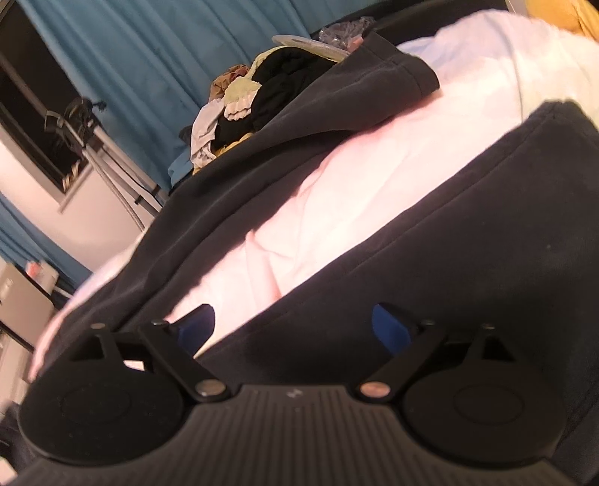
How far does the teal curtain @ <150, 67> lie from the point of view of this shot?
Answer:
1020 mm
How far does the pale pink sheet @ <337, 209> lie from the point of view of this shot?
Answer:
243 mm
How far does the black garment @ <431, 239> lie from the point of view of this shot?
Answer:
155 mm
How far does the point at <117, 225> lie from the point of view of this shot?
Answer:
1490 mm
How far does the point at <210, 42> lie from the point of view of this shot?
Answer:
1043 mm
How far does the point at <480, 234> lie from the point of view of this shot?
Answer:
140 mm
